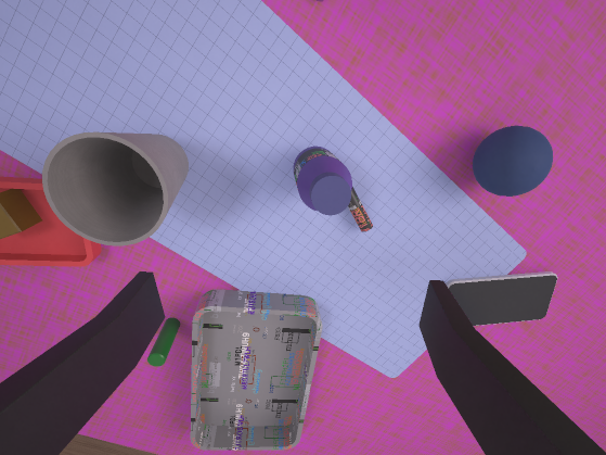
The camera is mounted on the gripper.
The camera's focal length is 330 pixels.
depth at the battery seen at [359, 213] = 13.4 inches
the bottle seen at [322, 180] distance from viewpoint = 9.3 inches
the tray seen at [252, 369] or the cylinder seen at [164, 342] nearer camera = the cylinder
real distance the battery seen at [359, 213] to the cup seen at [114, 184] = 8.9 inches
the ball seen at [513, 161] distance from lens = 11.3 inches
the cup seen at [114, 184] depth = 11.1 inches
